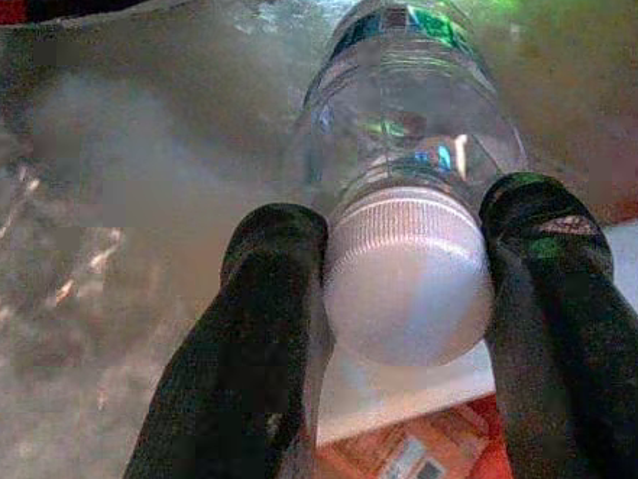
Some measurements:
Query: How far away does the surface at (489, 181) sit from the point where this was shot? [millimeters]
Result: 112 mm
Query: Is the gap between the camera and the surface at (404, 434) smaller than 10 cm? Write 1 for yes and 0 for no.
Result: 0
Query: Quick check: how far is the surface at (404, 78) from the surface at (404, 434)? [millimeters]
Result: 207 mm
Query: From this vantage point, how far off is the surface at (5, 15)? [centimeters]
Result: 26.4 cm
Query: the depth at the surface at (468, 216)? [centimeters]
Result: 9.3 cm
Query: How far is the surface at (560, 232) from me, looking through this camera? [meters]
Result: 0.083 m
